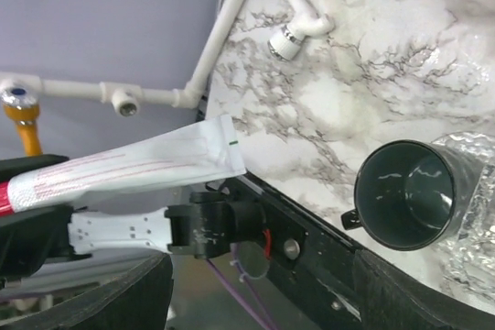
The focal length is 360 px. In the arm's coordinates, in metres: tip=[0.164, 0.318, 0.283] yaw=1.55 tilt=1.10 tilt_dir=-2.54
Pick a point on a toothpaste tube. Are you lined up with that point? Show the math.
Toothpaste tube: at (197, 153)
Where the gripper would land if lowered vertically: (451, 226)
Gap right in the picture ~ -0.091 m
Gap up in the picture ~ 0.053 m
Picture right, in the arm's axes = (cos(yaw), sin(yaw)) = (cos(1.55), sin(1.55)) = (0.021, 1.000)
Picture up, in the arm's axes = (-sin(yaw), cos(yaw)) = (-1.000, 0.021)
Move = gap right * picture right + gap up * picture up = -0.091 * (0.021, 1.000) + 0.053 * (-1.000, 0.021) = (-0.055, -0.090) m
New position = tip + move = (0.164, 0.318) + (-0.055, -0.090) = (0.109, 0.228) m
Distance to move = sqrt((-0.055)**2 + (-0.090)**2) = 0.105 m
Lined up (within 0.02 m)? 0.105 >= 0.02, so no
